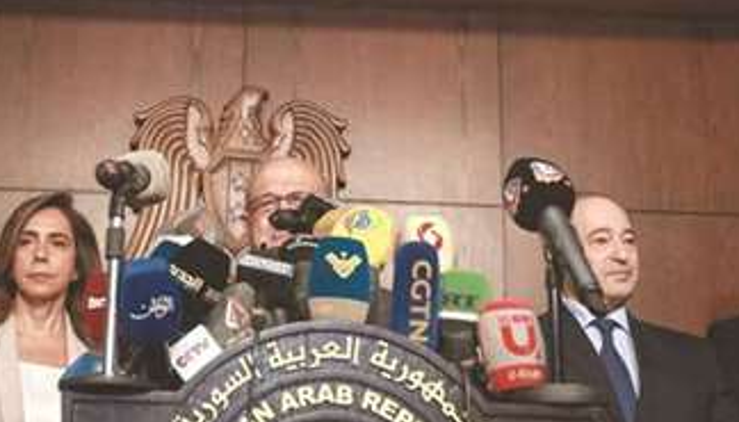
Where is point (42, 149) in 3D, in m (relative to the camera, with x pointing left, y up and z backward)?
(1.10, 0.21, -4.23)

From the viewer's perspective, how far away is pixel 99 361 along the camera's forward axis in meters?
2.16

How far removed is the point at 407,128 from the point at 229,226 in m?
0.70

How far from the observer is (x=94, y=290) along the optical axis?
2.67m

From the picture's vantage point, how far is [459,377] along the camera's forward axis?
1901 mm

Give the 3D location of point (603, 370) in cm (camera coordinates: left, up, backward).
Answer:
(-53, -36, -294)

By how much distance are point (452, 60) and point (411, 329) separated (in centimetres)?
258

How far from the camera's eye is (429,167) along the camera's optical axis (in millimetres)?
4370

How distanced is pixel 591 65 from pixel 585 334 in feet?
5.64

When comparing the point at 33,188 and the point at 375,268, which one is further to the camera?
the point at 33,188

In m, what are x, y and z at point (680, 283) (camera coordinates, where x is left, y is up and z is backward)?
(-1.04, -0.25, -4.39)

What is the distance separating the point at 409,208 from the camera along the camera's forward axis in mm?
4328

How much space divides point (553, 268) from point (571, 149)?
2.37m

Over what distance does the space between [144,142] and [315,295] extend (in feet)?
7.86

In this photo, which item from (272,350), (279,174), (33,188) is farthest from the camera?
(33,188)

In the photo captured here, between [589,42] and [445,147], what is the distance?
646 mm

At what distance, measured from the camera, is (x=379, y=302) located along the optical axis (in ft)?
7.80

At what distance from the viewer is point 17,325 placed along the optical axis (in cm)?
293

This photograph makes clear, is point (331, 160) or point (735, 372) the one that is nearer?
point (735, 372)

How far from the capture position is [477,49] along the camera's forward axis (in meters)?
4.49

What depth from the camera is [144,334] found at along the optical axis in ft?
6.41

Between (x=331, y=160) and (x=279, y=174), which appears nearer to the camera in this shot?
(x=279, y=174)

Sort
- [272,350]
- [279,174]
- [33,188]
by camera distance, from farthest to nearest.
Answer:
[33,188] → [279,174] → [272,350]
